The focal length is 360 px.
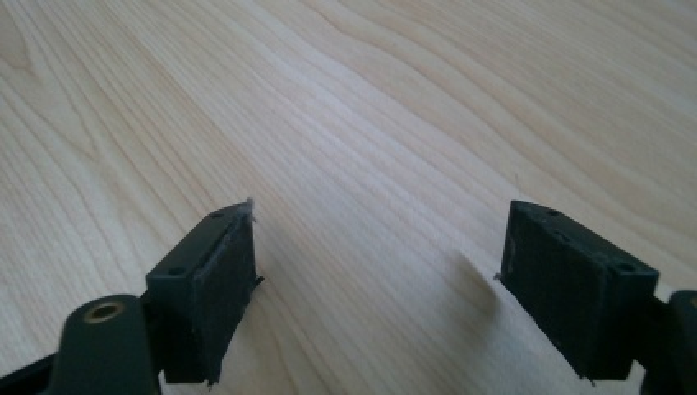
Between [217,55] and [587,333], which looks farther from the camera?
[217,55]

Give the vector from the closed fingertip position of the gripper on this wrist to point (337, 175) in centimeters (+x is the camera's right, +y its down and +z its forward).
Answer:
(-1.2, -1.6, 1.1)

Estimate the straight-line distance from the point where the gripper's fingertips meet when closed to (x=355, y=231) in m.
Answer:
0.007

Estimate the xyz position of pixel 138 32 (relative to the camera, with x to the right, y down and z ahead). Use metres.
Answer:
(-0.086, -0.069, 0.147)

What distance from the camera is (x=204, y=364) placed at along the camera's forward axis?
2.52 inches

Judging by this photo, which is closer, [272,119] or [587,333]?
[587,333]

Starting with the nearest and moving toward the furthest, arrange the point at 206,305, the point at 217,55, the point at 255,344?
the point at 206,305, the point at 255,344, the point at 217,55

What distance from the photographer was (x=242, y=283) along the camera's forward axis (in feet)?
0.269

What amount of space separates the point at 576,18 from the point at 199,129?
0.599 feet

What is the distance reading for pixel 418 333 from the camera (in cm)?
10.2

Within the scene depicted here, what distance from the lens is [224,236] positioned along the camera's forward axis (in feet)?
0.246

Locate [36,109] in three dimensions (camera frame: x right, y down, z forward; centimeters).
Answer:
(-11.0, -3.2, 12.6)

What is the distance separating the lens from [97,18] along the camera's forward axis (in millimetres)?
149

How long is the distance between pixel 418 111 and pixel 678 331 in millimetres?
102

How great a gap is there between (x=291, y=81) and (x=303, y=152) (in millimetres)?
34

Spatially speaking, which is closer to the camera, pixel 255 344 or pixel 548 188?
pixel 255 344

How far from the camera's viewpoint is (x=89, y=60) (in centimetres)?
13.8

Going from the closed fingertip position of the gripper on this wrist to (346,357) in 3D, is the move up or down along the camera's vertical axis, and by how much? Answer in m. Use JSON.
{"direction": "down", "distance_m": 0.035}

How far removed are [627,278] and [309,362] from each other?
7.5cm

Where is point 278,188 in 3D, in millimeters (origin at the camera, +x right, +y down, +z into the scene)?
(-23, -3, 119)

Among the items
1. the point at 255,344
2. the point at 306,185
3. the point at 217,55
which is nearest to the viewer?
the point at 255,344

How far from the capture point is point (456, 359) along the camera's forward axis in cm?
9.9

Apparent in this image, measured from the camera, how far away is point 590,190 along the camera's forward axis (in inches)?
5.05

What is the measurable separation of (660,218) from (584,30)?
3.87 inches

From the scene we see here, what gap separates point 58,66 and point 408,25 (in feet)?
0.471

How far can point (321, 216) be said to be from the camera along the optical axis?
0.379 ft

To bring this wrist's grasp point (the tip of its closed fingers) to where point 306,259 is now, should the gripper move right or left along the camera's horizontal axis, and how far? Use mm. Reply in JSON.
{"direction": "left", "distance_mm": 21}
